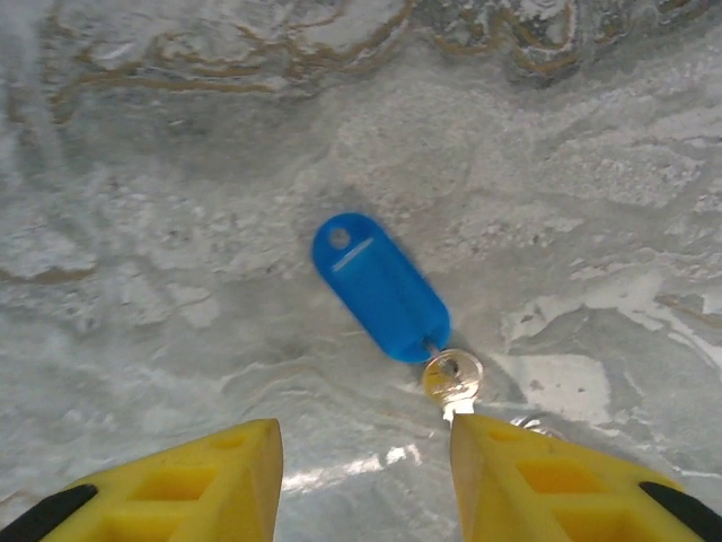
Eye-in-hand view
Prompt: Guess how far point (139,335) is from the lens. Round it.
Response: About 5 in.

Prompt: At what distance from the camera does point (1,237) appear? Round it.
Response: About 5 in.

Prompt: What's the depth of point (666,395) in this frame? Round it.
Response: About 5 in.

